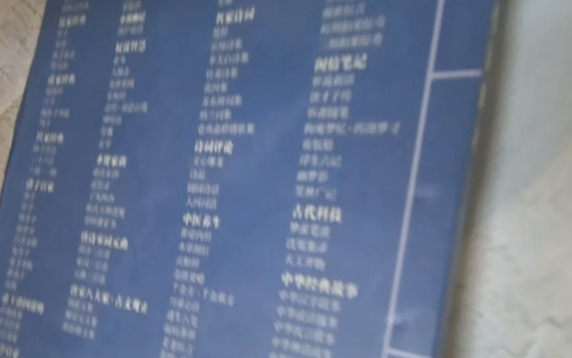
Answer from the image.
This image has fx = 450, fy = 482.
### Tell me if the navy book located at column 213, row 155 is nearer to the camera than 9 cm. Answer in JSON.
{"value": false}

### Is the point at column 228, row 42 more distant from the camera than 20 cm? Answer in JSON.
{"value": false}

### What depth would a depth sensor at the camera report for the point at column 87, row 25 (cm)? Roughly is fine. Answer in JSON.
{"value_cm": 15}

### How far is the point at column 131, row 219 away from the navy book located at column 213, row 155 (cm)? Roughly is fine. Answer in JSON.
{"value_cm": 3}

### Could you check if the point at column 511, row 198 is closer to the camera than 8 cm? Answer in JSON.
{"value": false}

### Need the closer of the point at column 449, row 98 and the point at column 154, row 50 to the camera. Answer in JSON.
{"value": "point at column 449, row 98"}

